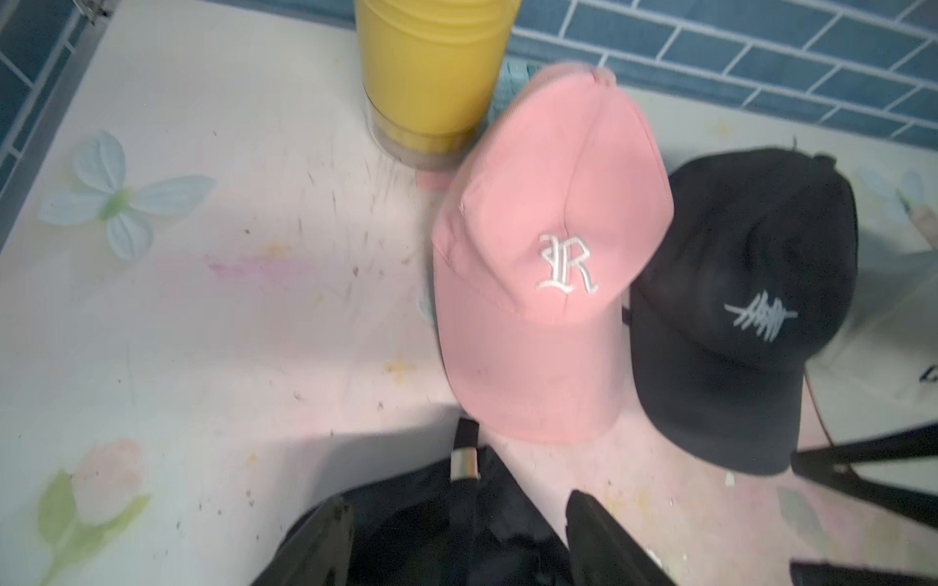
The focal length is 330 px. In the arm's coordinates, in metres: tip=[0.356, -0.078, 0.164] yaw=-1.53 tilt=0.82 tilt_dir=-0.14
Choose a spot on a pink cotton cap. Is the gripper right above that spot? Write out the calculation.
Pink cotton cap: at (555, 216)
Where the gripper would land: (419, 462)
Gap right in the image: about 0.081 m
Gap up in the image: about 0.149 m
Image right, in the arm's axes = (cos(yaw), sin(yaw)) = (cos(-1.53), sin(-1.53)) = (0.041, -0.999)
Image up, in the arm's axes = (-sin(yaw), cos(yaw)) = (0.999, 0.041)
Move = gap right * image right + gap up * image up = 0.081 * (0.041, -0.999) + 0.149 * (0.999, 0.041) = (0.152, -0.075) m
Target = tip + move = (0.356, -0.078) + (0.152, -0.075) = (0.508, -0.153) m
Distance to move = sqrt(0.152^2 + (-0.075)^2) = 0.169 m
Lined up (within 0.02 m)? 0.169 >= 0.02, so no
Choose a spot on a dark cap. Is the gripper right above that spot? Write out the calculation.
Dark cap: at (744, 285)
Where the gripper would land: (419, 462)
Gap right in the image: about 0.243 m
Gap up in the image: about 0.118 m
Image right, in the arm's axes = (cos(yaw), sin(yaw)) = (cos(-1.53), sin(-1.53)) = (0.041, -0.999)
Image up, in the arm's axes = (-sin(yaw), cos(yaw)) = (0.999, 0.041)
Move = gap right * image right + gap up * image up = 0.243 * (0.041, -0.999) + 0.118 * (0.999, 0.041) = (0.128, -0.238) m
Target = tip + move = (0.356, -0.078) + (0.128, -0.238) = (0.484, -0.316) m
Distance to move = sqrt(0.128^2 + (-0.238)^2) = 0.270 m
Lined up (within 0.02 m)? 0.270 >= 0.02, so no
